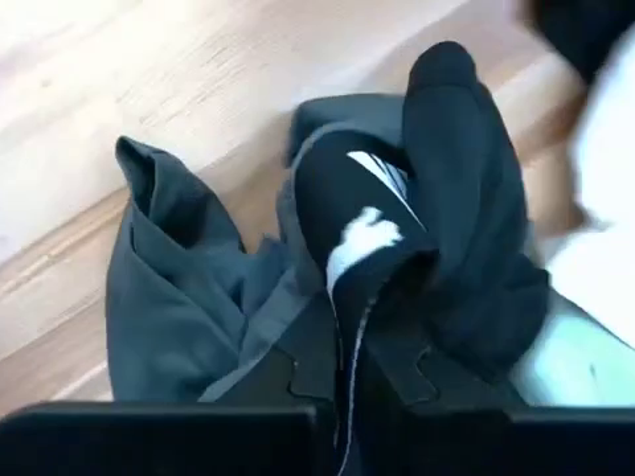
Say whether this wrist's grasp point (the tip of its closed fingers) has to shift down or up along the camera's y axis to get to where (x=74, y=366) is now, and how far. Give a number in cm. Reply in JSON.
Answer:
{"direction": "down", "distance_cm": 3.5}

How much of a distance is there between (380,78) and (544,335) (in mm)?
148

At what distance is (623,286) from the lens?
226 millimetres

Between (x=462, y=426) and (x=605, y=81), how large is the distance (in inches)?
9.58

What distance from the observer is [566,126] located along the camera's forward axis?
0.801 feet

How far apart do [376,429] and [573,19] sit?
0.247 metres

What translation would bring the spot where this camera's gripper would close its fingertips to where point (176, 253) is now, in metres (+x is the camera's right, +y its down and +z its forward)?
(-0.059, -0.014, 0.054)

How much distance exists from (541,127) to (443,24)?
0.080 m

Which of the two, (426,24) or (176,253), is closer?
(176,253)

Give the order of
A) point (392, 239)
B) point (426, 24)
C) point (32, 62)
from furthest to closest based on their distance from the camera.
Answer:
point (426, 24) > point (32, 62) > point (392, 239)

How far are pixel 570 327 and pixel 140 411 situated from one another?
0.242 meters

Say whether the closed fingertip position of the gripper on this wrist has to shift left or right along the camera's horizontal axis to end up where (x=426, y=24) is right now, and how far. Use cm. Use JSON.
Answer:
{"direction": "right", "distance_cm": 4.8}

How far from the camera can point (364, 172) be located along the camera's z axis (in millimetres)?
125

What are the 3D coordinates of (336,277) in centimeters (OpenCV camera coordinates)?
(0.4, 0.9, 10.2)

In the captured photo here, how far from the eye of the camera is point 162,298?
16.0 centimetres

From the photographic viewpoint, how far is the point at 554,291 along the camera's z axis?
227 millimetres

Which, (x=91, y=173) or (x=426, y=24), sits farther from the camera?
(x=426, y=24)

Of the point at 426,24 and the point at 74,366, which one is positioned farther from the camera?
the point at 426,24

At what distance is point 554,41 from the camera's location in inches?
9.14

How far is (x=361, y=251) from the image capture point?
0.103 metres

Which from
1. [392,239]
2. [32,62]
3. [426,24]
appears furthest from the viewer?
[426,24]

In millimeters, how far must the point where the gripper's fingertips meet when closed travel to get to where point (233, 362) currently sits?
67

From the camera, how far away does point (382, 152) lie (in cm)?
13.7

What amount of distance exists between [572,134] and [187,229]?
0.216 metres

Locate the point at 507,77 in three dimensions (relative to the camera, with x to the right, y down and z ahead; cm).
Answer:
(9.8, -8.3, 22.7)

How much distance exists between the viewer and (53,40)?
0.156 meters

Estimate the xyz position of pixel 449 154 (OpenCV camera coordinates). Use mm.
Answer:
(42, -27, 139)
